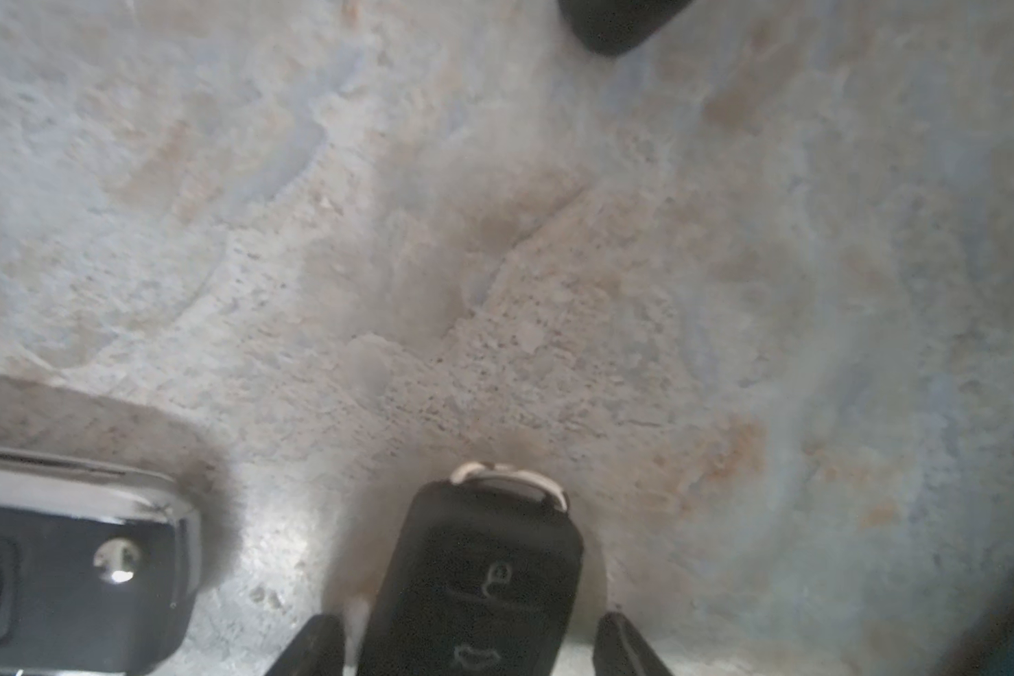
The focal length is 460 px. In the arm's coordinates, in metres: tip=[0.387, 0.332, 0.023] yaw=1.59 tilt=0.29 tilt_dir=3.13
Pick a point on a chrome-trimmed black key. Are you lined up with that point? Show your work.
Chrome-trimmed black key: at (6, 559)
Going straight down, the gripper lands at: (470, 611)
Error right in the picture ≈ -0.075 m
Error up in the picture ≈ 0.024 m
Picture right, in the arm's axes = (cos(yaw), sin(yaw)) = (cos(1.59), sin(1.59)) = (-0.019, 1.000)
Picture up, in the arm's axes = (-sin(yaw), cos(yaw)) = (-1.000, -0.019)
Move = error right × picture right + error up × picture up = -0.075 × (-0.019, 1.000) + 0.024 × (-1.000, -0.019) = (-0.023, -0.075) m
Goal = tip + move = (0.387, 0.332) + (-0.023, -0.075) = (0.364, 0.257) m
Length of the move = √((-0.023)² + (-0.075)²) = 0.078 m
Lined up (within 0.02 m)? 0.078 ≥ 0.02, so no
